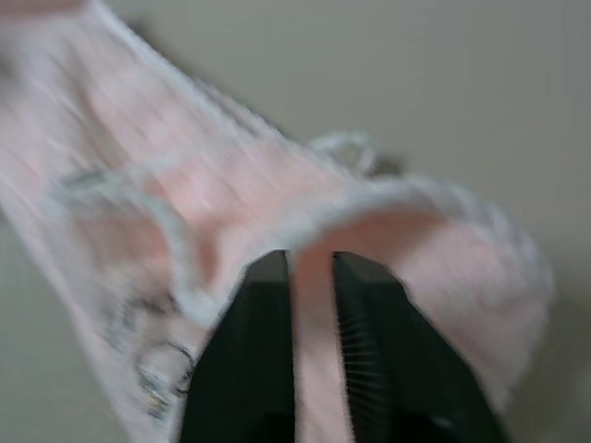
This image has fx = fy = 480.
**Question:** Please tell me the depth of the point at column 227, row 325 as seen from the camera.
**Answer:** 71 millimetres

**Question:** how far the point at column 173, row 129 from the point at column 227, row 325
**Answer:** 141 millimetres

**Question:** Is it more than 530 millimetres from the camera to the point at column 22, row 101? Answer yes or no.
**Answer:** no

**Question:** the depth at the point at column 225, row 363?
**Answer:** 66 millimetres

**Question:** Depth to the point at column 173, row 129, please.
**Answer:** 195 millimetres

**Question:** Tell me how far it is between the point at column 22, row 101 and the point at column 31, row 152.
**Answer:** 33 millimetres

